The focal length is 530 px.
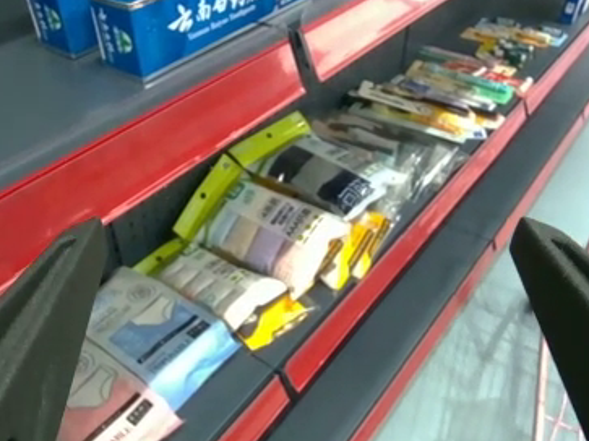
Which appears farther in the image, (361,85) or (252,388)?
(361,85)

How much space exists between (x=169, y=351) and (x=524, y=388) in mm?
935

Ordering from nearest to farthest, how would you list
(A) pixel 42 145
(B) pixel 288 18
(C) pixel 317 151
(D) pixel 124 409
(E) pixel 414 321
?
(A) pixel 42 145 < (B) pixel 288 18 < (D) pixel 124 409 < (C) pixel 317 151 < (E) pixel 414 321

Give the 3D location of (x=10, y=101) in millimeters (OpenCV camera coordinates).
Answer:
(-163, -68, 303)

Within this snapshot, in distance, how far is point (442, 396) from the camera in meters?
1.200

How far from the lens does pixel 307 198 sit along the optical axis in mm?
799

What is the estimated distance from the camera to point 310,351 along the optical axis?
0.714 m

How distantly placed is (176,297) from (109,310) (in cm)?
8.9

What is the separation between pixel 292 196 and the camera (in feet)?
2.676

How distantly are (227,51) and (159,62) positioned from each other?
5.2 cm

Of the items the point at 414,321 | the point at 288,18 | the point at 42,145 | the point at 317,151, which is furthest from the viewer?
the point at 414,321

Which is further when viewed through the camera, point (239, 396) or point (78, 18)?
point (239, 396)

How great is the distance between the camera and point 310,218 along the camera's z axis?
76.7cm

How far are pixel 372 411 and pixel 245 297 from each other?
483 mm

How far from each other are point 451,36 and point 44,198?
1347 millimetres

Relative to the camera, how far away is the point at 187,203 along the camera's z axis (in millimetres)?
870

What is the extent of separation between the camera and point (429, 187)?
94.5cm

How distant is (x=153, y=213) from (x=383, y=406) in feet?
1.999

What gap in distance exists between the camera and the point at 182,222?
2.775 feet

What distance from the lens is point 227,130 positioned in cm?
34.9

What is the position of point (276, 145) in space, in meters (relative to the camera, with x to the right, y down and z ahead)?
(-0.032, -0.120, 0.881)

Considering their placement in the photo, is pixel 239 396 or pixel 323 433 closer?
pixel 239 396

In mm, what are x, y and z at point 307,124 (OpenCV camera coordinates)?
(20, -164, 939)
